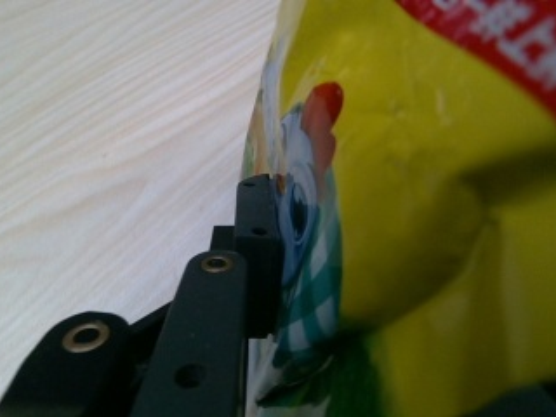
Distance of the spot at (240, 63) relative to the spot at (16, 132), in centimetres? 13.6
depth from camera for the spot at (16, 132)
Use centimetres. 19.5
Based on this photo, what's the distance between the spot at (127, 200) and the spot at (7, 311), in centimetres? 6.6
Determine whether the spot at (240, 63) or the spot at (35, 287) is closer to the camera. spot at (35, 287)
